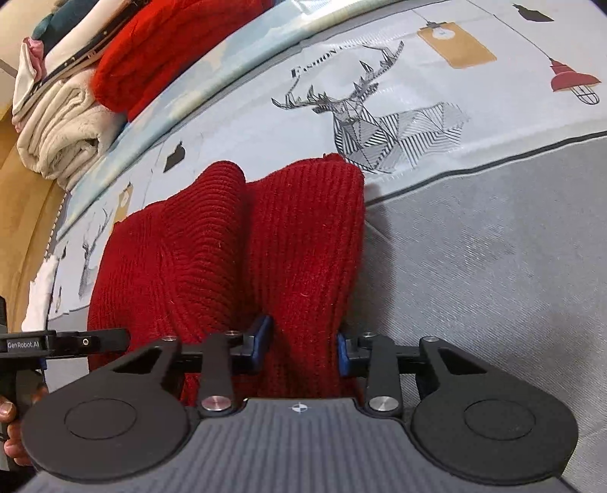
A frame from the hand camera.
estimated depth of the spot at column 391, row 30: 0.277 m
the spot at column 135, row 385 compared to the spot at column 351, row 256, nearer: the spot at column 135, row 385
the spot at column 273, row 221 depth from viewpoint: 0.155 m
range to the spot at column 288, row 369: 0.128 m
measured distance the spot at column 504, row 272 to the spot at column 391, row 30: 0.339 m
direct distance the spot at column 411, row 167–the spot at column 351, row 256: 0.112 m
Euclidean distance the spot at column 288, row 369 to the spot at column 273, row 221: 0.078 m
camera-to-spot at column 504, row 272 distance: 0.141 m
